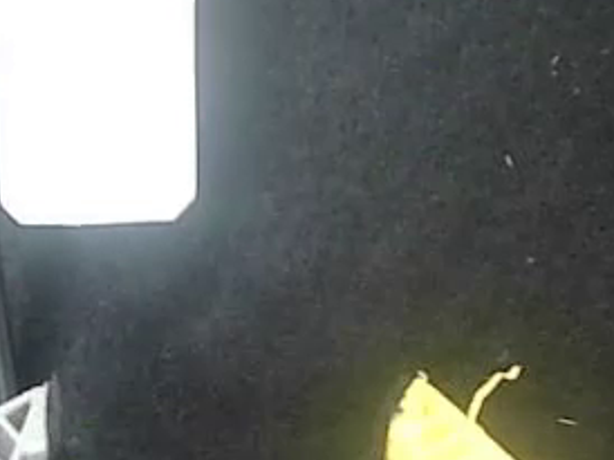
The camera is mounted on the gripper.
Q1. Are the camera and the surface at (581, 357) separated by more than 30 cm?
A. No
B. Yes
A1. A.

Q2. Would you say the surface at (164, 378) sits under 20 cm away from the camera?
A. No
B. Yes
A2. B.

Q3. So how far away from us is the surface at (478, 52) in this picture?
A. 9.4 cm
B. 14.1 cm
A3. B.

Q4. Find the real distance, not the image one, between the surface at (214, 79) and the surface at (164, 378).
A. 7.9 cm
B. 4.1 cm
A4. B.

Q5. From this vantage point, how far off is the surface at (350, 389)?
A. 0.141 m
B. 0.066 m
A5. A.

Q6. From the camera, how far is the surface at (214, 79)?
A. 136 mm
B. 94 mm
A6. A.

